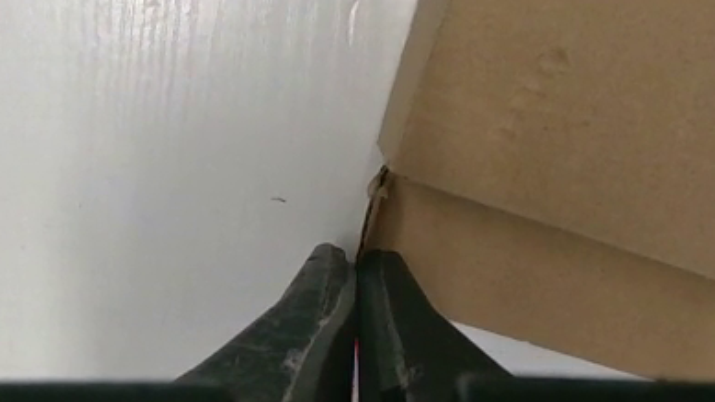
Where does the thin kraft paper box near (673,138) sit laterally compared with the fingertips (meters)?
0.056 right
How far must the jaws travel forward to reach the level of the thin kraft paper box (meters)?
0.006
